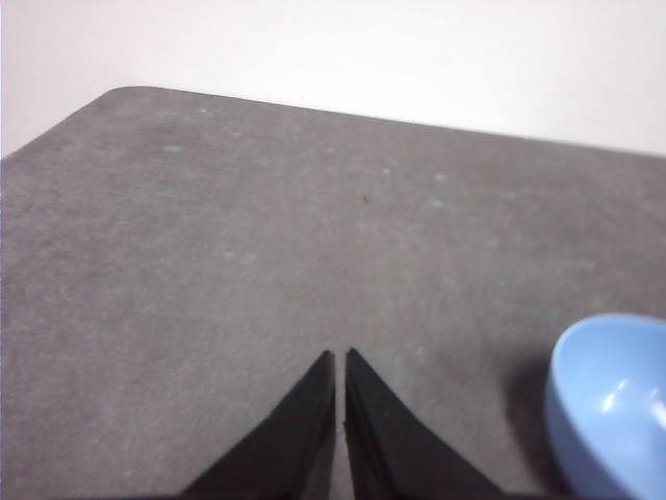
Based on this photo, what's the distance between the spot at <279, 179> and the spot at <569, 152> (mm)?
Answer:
458 millimeters
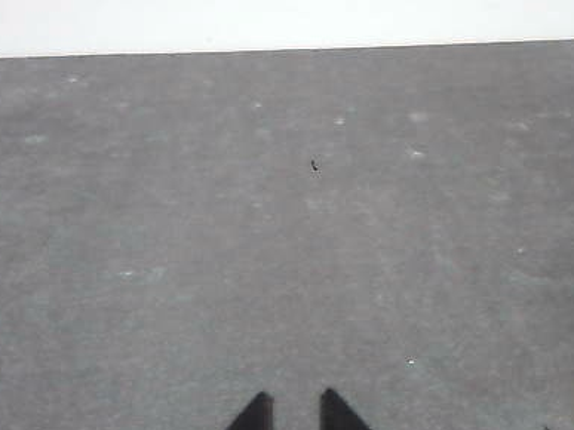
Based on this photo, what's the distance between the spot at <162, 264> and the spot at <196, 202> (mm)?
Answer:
72 millimeters
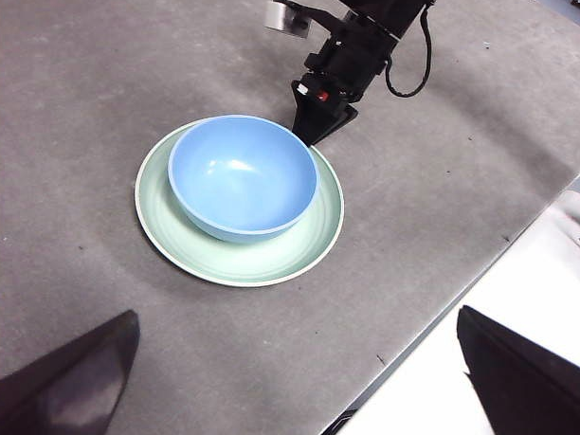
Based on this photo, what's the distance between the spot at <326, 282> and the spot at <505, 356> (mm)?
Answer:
314 millimeters
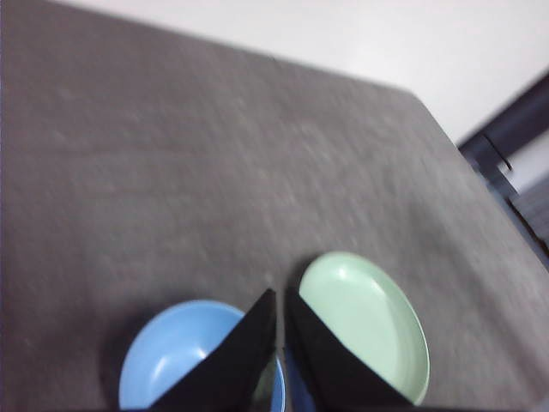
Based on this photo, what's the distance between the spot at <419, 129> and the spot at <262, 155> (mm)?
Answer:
585 millimeters
